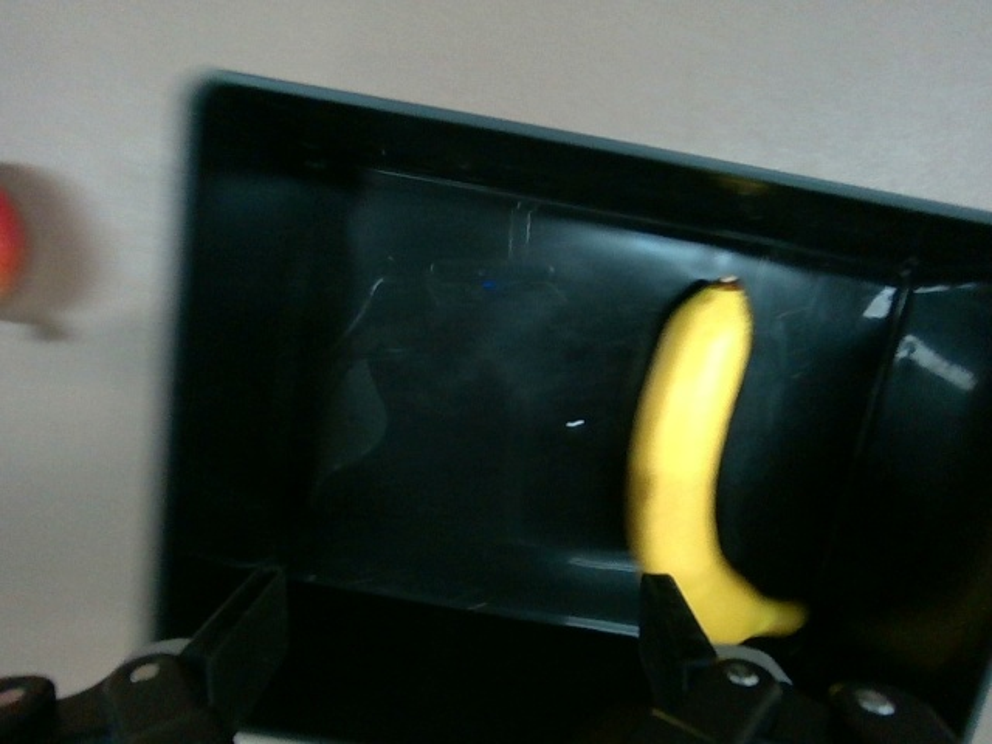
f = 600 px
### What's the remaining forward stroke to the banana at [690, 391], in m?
0.107 m

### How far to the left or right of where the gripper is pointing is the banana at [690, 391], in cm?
right: 9.4 cm

